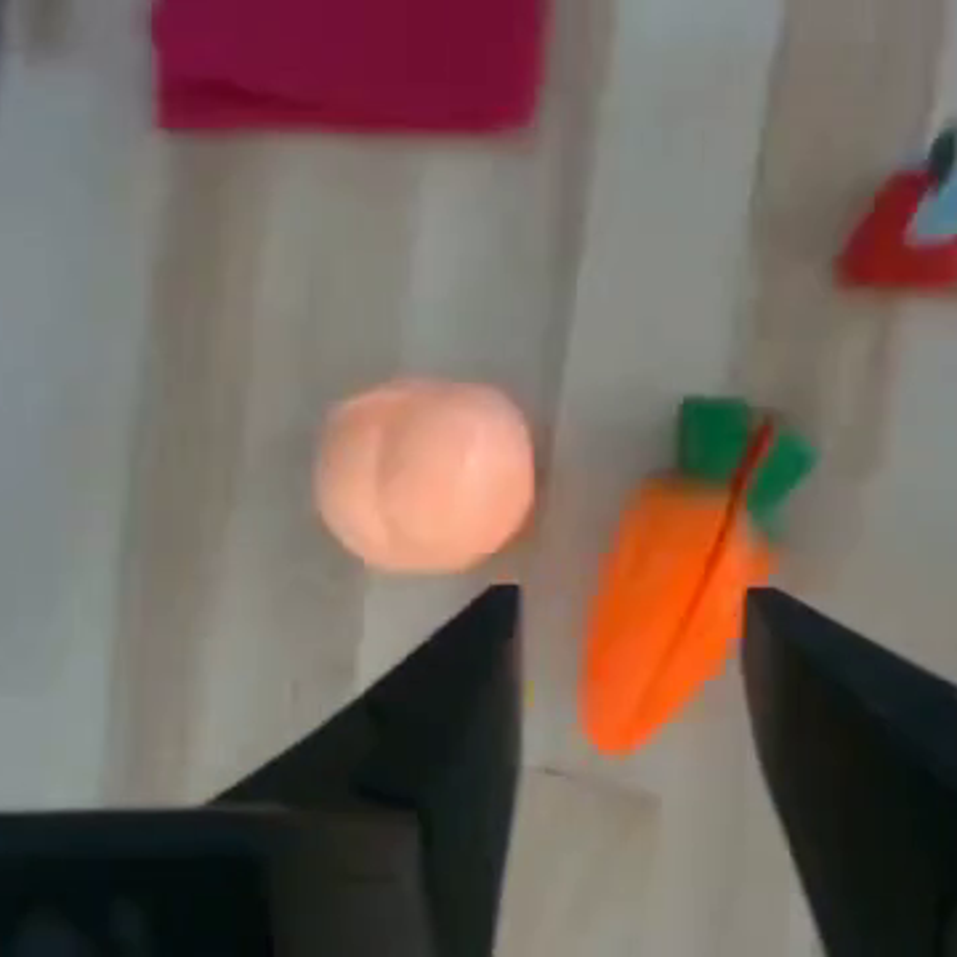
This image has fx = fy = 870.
[request] Check whether the width of the round peach-colored fruit at (426, 455) is under 3 inches. Answer yes or no.
[reply] Yes
[request] The round peach-colored fruit at (426, 455) — depth?
[reply] 8.9 inches
